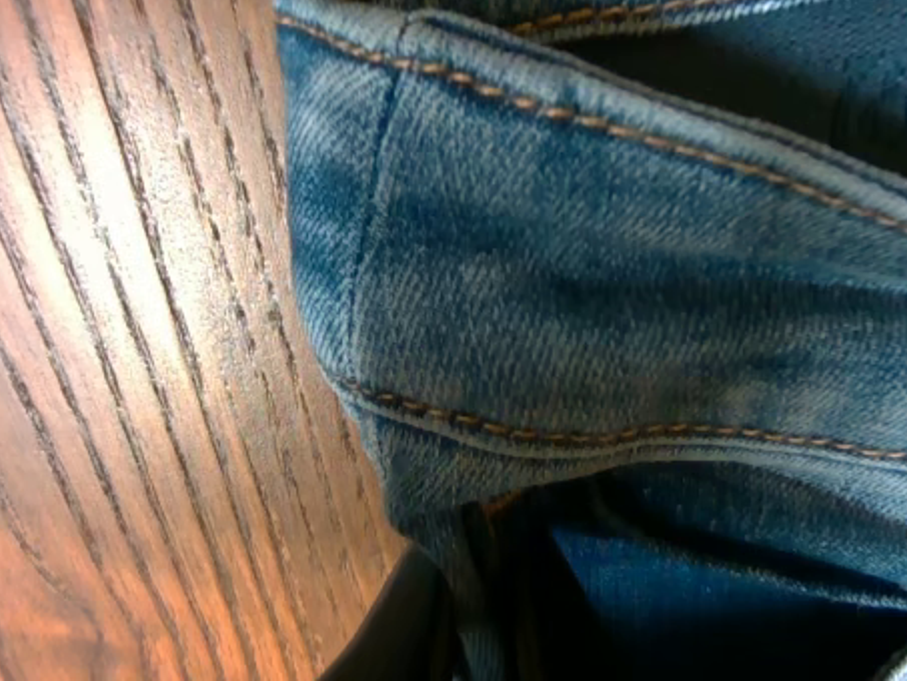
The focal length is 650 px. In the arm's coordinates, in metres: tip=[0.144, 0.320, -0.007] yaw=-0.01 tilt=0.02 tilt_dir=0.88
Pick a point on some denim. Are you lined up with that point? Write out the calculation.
Denim: pixel (709, 227)
Going straight down, the gripper lands at: (484, 523)
Error right in the picture ≈ 0.023 m
Error up in the picture ≈ 0.050 m
Picture right, in the arm's axes = (cos(yaw), sin(yaw)) = (cos(-0.01), sin(-0.01)) = (1.000, -0.010)
Picture up, in the arm's axes = (-sin(yaw), cos(yaw)) = (0.010, 1.000)
Move = error right × picture right + error up × picture up = 0.023 × (1.000, -0.010) + 0.050 × (0.010, 1.000) = (0.024, 0.050) m
New position = tip + move = (0.144, 0.320) + (0.024, 0.050) = (0.168, 0.370) m
Distance to move = √(0.024² + 0.050²) = 0.055 m
Lined up (within 0.02 m)? 0.055 ≥ 0.02, so no
